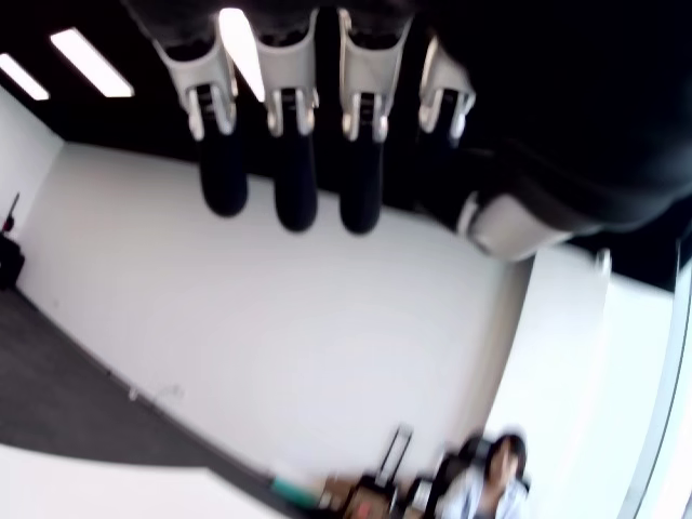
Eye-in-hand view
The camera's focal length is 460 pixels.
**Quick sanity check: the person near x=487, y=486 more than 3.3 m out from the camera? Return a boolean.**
False

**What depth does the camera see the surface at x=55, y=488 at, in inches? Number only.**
17.0

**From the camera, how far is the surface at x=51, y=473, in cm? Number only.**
46.3

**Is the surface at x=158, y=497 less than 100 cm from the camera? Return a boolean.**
True

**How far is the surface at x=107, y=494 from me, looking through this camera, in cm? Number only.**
51.7

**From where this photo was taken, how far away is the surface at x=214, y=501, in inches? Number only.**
28.7

